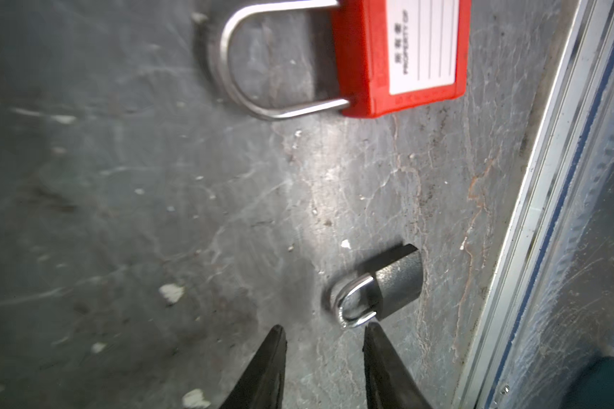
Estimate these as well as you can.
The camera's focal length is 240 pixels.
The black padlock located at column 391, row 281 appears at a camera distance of 4.6 in.
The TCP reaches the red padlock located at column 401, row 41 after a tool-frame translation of 1.0 in right, 3.8 in up and 1.1 in forward.
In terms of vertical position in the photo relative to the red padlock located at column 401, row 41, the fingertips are further down.
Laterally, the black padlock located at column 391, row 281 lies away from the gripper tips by 1.3 in right.
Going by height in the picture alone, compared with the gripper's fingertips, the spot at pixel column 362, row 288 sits higher.
